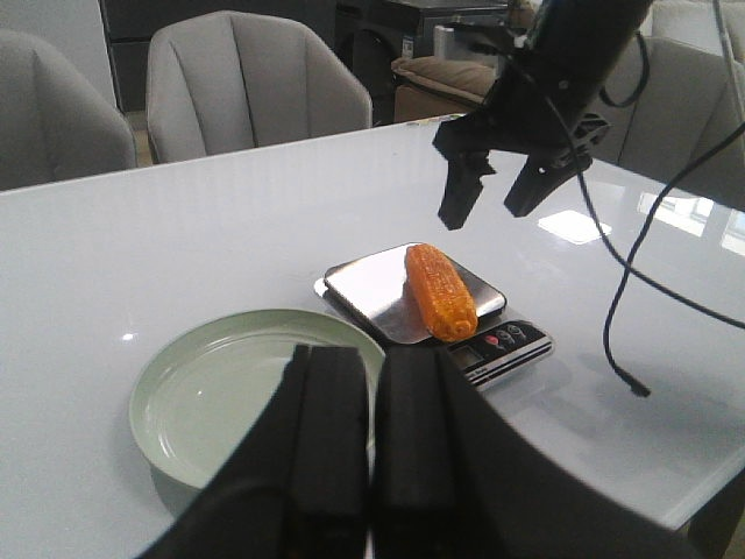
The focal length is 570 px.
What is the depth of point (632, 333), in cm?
56.4
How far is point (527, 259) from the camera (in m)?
0.682
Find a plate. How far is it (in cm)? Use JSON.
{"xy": [200, 395], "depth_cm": 45.1}
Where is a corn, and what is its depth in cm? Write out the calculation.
Location: (446, 303)
Opposite edges: (416, 300), (462, 282)
Span in the image = √((462 − 416)² + (300 − 282)²) = 49 px
True span ≈ 4.2 cm
Distance = focal length × true span ÷ span in the image = 570 × 4.2 ÷ 49 = 48.9 cm
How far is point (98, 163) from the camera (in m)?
1.030
